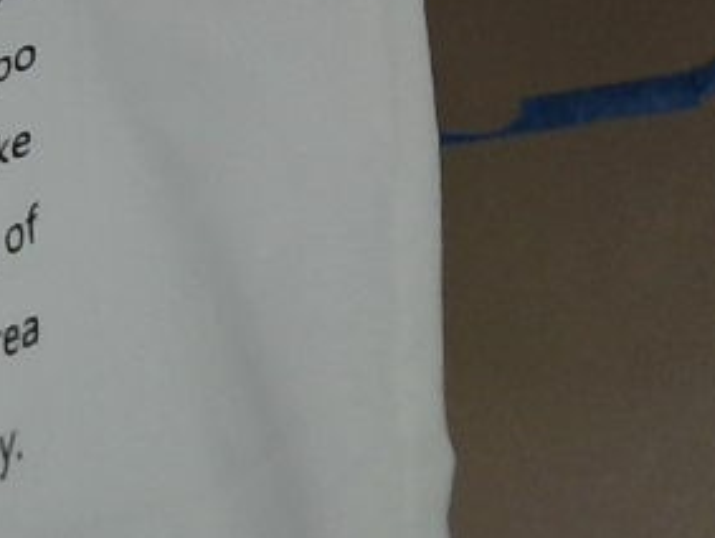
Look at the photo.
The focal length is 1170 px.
- Where along the depth axis is the spot at (429,260), counting from the camera, in mm?
- Depth: 225 millimetres.
- What's the 3D distance the spot at (72,452) to the spot at (429,260), in mm?
- roughly 82 millimetres
- Compare the depth of the spot at (584,173) and the spot at (102,534). Which is farther?
- The spot at (584,173) is more distant.
- Compute the depth of the spot at (72,452) in camera coordinates. Measure in mm.
- Roughly 235 millimetres from the viewpoint.
- The spot at (221,503) is how far from the camera, in mm?
- The spot at (221,503) sits about 228 millimetres away.
- How long would a straight line from the spot at (584,173) to the spot at (221,503) be, in mm?
- About 153 millimetres apart.
